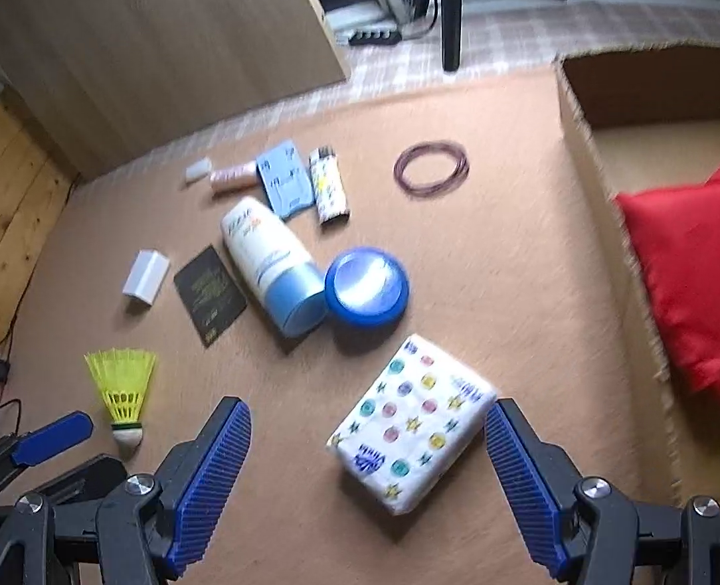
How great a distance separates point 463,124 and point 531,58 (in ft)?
0.362

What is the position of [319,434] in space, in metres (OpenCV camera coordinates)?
(-0.024, 0.083, 0.229)

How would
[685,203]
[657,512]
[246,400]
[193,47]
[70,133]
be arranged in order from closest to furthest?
[657,512] → [685,203] → [246,400] → [193,47] → [70,133]

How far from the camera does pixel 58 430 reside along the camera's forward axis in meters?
0.189

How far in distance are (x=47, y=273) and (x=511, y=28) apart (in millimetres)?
744

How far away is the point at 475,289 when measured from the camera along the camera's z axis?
0.753 feet

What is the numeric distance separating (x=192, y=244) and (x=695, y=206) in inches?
15.21

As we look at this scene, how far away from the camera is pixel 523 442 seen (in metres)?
0.089

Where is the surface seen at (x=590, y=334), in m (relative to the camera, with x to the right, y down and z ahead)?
(0.120, 0.022, 0.190)

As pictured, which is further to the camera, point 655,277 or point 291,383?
point 291,383

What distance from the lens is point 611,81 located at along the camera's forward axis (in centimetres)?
20.1

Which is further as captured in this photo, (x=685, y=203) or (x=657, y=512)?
(x=685, y=203)

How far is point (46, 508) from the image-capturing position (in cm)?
5.9

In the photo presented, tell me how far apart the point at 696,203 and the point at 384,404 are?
0.181 m

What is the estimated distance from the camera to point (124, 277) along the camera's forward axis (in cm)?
40.2

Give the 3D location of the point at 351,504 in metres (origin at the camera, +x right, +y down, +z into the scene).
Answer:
(-0.005, 0.115, 0.202)

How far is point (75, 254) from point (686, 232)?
0.680 m

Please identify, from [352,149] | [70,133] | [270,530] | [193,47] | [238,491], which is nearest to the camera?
[270,530]

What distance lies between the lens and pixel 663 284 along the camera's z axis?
0.482ft

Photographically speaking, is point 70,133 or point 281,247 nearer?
point 281,247

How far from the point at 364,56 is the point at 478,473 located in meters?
0.419

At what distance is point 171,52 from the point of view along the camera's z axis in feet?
1.286

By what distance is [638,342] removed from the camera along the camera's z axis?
0.476 feet
